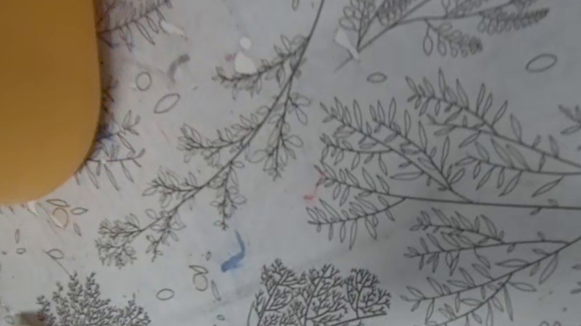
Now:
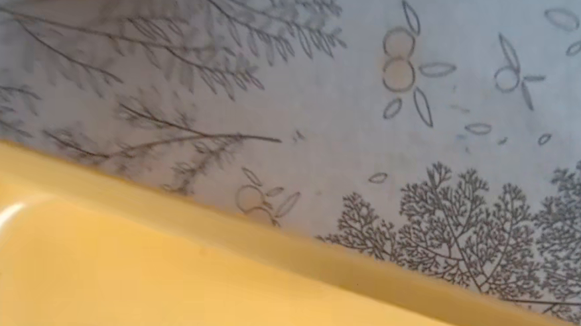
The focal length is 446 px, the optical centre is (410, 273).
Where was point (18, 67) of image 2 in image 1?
out of view
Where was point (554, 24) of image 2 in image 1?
out of view
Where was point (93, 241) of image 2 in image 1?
out of view
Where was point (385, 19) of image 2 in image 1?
out of view
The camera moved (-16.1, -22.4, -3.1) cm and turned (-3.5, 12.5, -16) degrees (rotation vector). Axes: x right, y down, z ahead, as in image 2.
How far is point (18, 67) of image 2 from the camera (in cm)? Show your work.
In image 1: out of view, so can't triangulate
Estimated depth ≈ 14.0 cm
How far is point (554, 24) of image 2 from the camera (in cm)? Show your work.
In image 1: out of view, so can't triangulate
Estimated depth ≈ 12.6 cm
